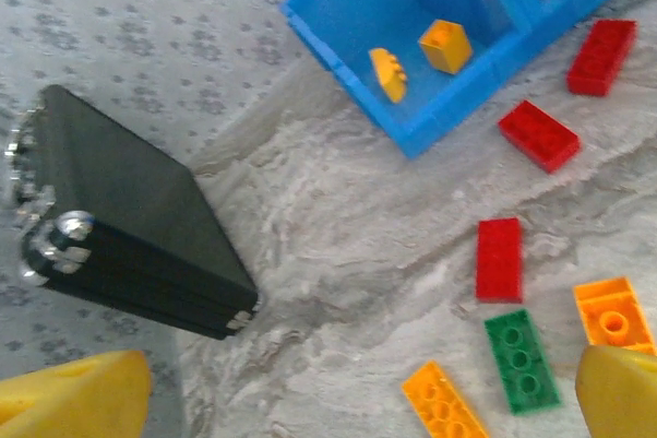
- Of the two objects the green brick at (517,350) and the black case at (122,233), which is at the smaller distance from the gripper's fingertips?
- The green brick
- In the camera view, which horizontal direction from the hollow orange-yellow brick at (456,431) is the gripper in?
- Left
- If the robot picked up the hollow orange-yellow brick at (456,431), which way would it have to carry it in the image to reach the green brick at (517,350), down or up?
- Up
